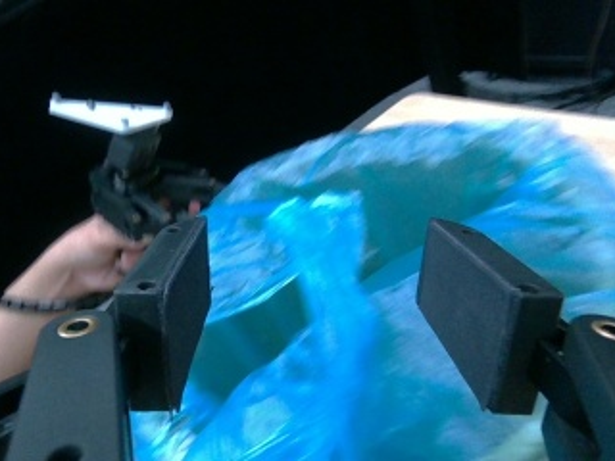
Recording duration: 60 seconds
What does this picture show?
It shows a gripper's view of a crumpled plastic bag, with a person's hand holding a dark device off to the left.

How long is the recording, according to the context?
The recording is 60 seconds long.

Give me the range from the camera to pixel (166,194). Answer in cm. Just the number.
36.8

What's the range from the camera to the bag at (406,219)? Answer in cm. Just the number.
23.6

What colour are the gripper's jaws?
The gripper's jaws are black.

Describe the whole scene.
A crumpled, translucent blue plastic bag fills much of the view, with two dark gripper jaws in front of it. On the left, a person's hand with a dark bracelet holds a black device with a white top. The background is mostly dark, with a pale surface behind the bag.

